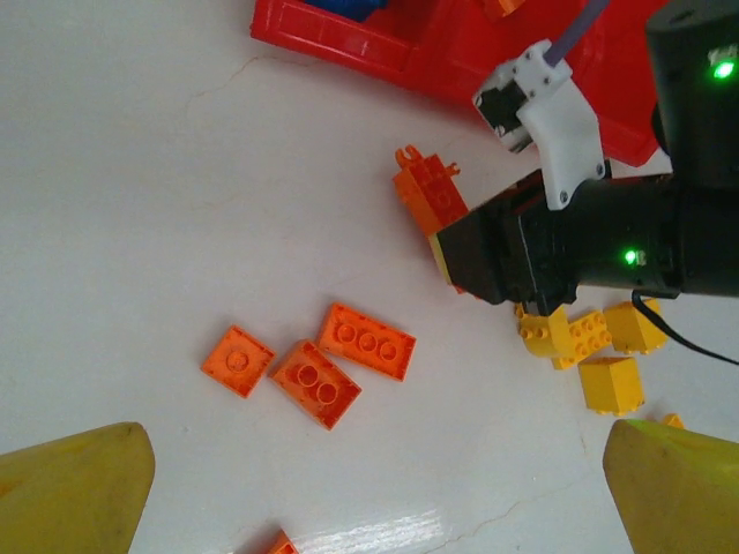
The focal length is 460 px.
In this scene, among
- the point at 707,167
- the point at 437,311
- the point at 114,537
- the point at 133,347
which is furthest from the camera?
the point at 437,311

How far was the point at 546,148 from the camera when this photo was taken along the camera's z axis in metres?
0.218

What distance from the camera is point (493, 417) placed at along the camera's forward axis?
1.124 feet

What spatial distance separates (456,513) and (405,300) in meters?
0.154

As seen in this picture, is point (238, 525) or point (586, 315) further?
point (586, 315)

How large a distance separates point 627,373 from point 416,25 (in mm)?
313

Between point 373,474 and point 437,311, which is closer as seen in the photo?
point 373,474

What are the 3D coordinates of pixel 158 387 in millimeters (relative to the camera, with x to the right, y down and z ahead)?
(-120, 63, 255)

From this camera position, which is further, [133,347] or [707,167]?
[133,347]

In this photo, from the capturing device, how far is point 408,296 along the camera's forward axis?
0.330m

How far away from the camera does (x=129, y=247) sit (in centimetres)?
26.1

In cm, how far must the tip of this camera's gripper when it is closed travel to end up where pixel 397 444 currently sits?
22.9

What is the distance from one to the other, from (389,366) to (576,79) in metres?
0.263

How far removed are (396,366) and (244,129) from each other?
0.188 meters

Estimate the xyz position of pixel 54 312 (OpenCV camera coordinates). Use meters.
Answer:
(-0.169, 0.019, 0.241)

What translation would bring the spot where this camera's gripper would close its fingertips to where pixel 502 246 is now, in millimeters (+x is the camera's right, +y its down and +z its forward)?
(70, -51, 152)

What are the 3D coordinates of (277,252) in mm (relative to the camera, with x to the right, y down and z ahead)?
(-60, -16, 296)

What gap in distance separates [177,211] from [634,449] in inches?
10.38

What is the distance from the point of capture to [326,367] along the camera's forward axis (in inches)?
11.00

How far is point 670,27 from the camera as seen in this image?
0.148 m

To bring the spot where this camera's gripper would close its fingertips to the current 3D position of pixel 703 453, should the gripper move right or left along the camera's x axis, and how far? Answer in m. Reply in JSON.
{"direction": "right", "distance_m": 0.054}

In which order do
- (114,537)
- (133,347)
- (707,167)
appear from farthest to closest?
1. (133,347)
2. (707,167)
3. (114,537)

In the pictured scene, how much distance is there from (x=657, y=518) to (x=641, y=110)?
16.85 inches

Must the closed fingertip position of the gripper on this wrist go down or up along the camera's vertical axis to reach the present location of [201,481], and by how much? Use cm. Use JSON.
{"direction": "down", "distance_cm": 8.2}

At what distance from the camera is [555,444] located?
1.189ft

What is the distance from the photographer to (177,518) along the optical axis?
24.8cm

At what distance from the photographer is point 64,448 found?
7.9 cm
